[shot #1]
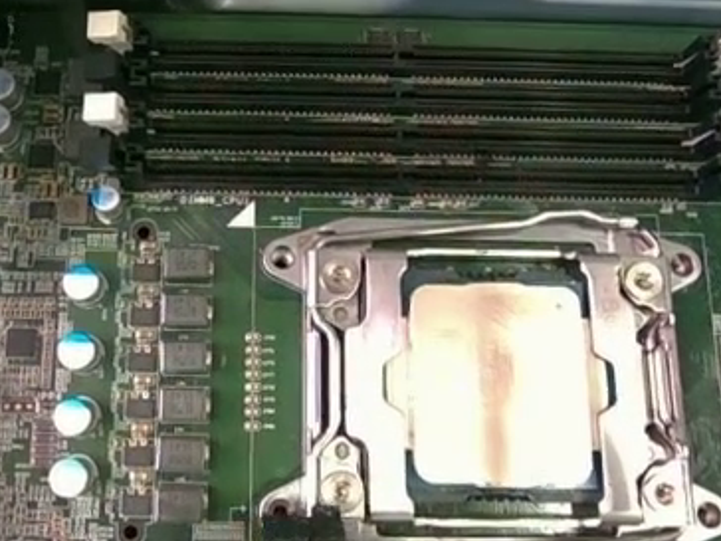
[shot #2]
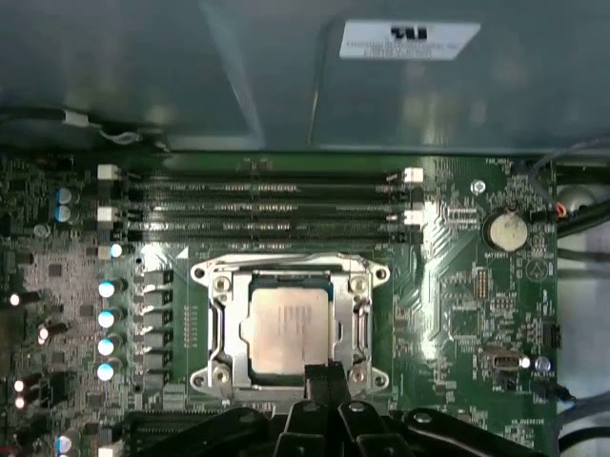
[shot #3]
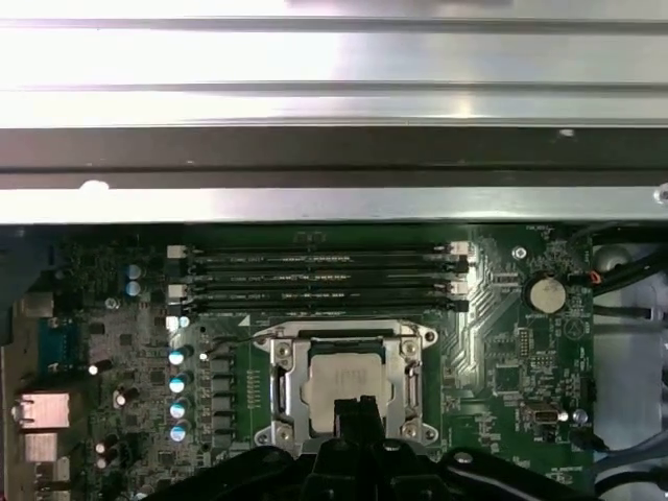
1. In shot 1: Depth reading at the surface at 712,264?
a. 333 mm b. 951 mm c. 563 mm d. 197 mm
d
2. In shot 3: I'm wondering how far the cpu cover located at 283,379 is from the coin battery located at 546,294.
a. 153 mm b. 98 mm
a
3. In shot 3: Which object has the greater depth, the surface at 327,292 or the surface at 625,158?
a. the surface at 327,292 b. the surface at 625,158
a
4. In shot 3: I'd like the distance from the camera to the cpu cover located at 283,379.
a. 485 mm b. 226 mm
b
